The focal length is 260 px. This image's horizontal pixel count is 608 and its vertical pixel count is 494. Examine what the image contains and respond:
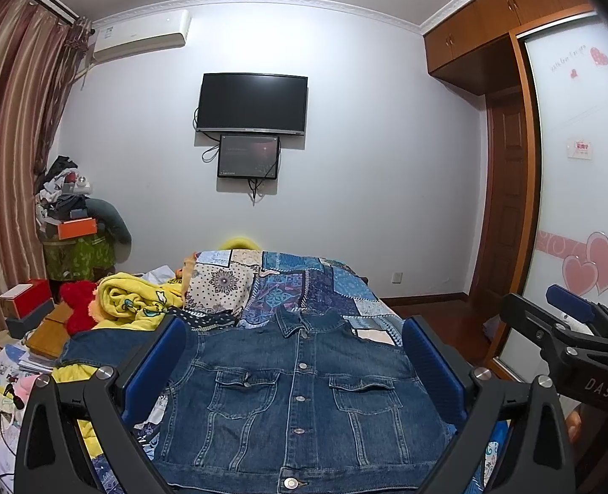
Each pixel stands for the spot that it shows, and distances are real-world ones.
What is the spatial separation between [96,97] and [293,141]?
164.6 cm

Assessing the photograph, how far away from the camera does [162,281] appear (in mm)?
1082

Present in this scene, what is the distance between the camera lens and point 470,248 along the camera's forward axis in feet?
6.88

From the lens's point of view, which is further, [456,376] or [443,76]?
[443,76]

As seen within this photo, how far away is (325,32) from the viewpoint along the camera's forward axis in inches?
58.15

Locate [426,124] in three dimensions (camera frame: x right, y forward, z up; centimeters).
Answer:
(100.2, 176.4, 98.1)

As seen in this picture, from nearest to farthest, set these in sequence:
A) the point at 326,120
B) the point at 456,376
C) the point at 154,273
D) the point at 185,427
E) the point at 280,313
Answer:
the point at 456,376, the point at 185,427, the point at 280,313, the point at 154,273, the point at 326,120

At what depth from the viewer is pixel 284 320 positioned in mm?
629

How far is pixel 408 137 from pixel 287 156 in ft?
3.14

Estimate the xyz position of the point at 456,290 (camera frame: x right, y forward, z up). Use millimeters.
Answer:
(1482, 2185, -418)

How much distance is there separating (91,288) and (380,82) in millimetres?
2140

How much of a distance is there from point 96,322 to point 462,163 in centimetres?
256.7

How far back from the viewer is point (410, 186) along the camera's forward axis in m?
1.86

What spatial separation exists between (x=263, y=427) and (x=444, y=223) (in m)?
2.14

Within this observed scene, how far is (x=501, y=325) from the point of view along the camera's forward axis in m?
1.07

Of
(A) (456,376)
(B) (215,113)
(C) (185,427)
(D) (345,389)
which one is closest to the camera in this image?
(A) (456,376)

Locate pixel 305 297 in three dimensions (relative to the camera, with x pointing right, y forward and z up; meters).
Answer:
(0.006, 0.838, -0.164)

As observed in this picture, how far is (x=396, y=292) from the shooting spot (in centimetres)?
206.8

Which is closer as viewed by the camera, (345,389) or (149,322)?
(345,389)

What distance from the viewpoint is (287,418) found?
336 mm

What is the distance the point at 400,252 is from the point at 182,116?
192.4 centimetres

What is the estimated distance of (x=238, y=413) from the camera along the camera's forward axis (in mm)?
358

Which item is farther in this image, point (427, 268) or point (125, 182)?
point (427, 268)
